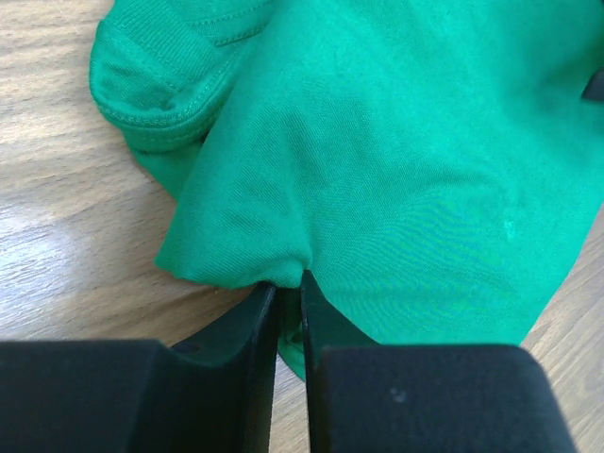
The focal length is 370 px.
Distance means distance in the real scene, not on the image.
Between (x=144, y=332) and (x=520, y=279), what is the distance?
17.0cm

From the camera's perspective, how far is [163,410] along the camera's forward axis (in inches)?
1.65

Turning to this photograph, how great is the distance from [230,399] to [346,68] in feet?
0.368

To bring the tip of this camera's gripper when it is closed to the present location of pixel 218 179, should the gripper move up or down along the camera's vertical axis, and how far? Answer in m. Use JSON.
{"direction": "up", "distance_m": 0.035}

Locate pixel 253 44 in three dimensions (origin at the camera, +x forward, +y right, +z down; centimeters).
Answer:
(12.9, -1.8, -6.5)

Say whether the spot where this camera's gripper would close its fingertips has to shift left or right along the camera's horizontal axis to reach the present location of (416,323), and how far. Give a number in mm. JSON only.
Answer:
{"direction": "right", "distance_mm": 55}

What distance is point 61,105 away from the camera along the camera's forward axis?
118 millimetres

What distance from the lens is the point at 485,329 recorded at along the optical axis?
175 millimetres

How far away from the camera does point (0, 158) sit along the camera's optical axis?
0.112m

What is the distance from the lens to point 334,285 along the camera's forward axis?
146 mm

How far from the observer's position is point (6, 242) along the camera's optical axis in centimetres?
11.3

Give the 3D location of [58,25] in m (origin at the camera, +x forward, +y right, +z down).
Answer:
(0.117, -0.079, -0.066)

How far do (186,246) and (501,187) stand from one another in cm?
14.5

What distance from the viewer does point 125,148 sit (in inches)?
5.01

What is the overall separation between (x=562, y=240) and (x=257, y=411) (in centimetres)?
18.3

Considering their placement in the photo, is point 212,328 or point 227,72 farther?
point 227,72

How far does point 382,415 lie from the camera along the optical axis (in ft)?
0.096

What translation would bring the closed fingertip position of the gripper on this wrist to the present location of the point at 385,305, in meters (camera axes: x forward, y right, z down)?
(0.005, 0.040, 0.012)

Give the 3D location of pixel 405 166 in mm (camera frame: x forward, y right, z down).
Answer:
(148, 41, -26)

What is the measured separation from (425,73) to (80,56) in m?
0.131

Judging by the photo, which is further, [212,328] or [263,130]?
[263,130]

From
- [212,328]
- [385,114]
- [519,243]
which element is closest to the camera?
[212,328]

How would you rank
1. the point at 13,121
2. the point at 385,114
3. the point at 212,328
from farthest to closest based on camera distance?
1. the point at 385,114
2. the point at 13,121
3. the point at 212,328

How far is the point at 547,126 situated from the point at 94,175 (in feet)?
0.699

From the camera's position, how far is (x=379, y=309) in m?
0.154

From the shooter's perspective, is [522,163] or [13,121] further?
[522,163]

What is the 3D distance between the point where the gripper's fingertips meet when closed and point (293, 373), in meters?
0.043
